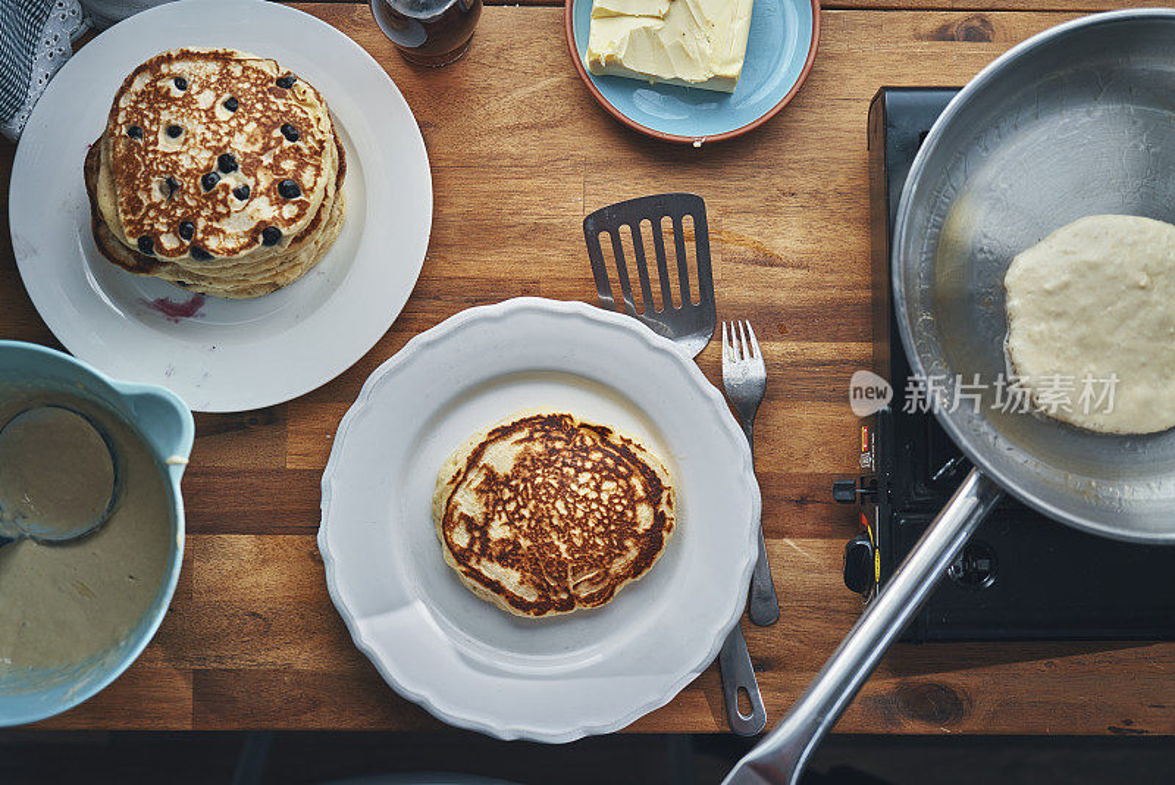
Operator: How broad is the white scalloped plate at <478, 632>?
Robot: 0.270 metres.
